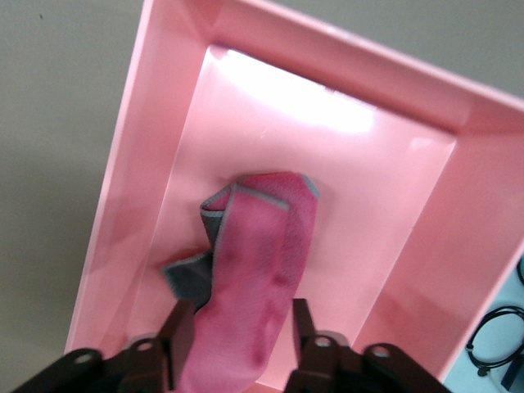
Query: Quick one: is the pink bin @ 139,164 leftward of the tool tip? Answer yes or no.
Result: yes
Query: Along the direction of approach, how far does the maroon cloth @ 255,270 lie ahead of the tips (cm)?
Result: Roughly 10.2 cm ahead of the tips.
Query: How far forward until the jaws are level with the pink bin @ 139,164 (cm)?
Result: Approx. 5.5 cm.
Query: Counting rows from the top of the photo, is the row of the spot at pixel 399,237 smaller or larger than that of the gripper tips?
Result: The row number is smaller for the spot at pixel 399,237.
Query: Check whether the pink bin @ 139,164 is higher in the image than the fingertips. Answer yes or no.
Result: Yes.
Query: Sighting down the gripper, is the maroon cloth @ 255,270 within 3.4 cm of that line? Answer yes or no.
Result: yes
